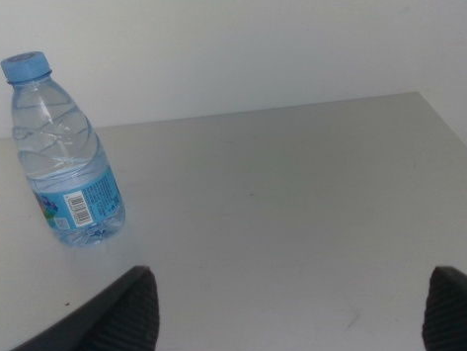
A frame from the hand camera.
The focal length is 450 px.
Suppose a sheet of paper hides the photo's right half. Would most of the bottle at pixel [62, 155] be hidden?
no
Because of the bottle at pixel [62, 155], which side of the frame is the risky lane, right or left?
left
